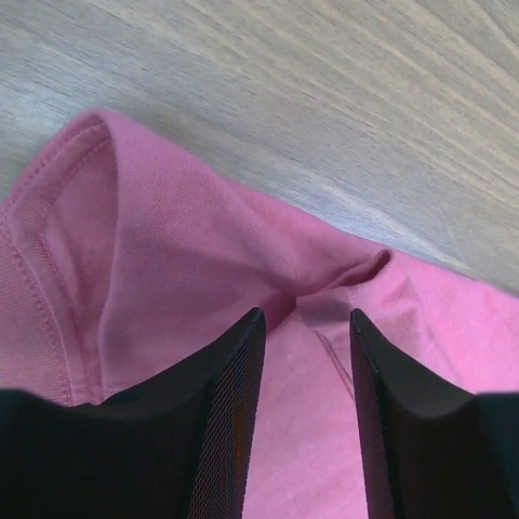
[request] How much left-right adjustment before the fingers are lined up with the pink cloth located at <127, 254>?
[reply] I'd say 0.060 m left.
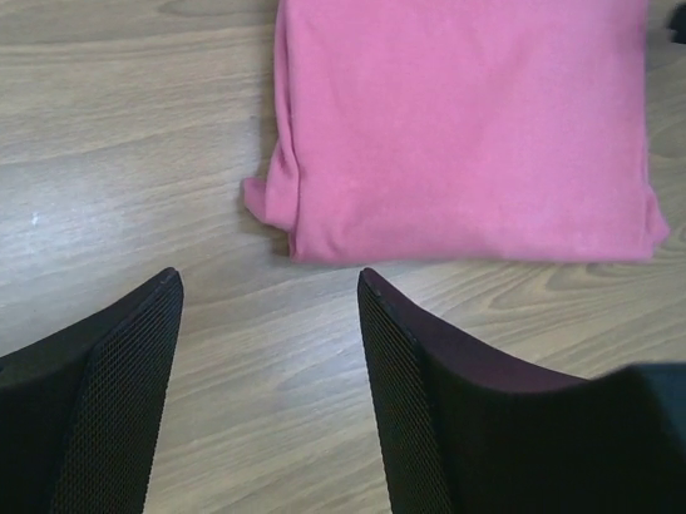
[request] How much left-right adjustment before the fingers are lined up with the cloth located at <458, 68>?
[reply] I'd say 0.104 m right.
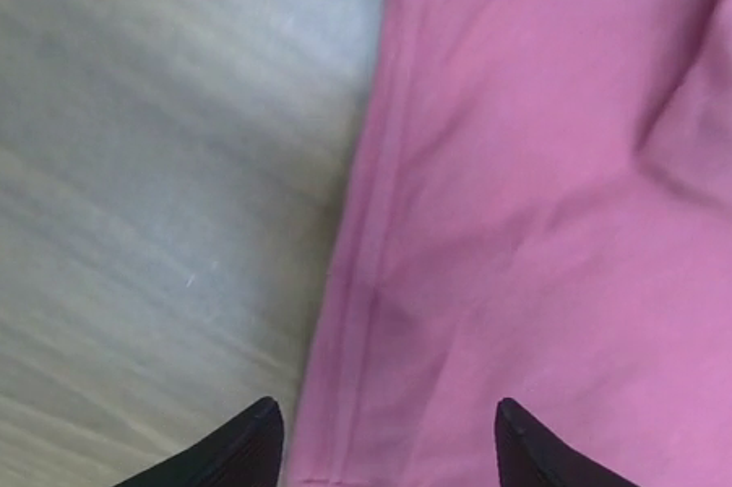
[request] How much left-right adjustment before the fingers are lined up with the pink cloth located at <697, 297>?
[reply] I'd say 0.090 m right.
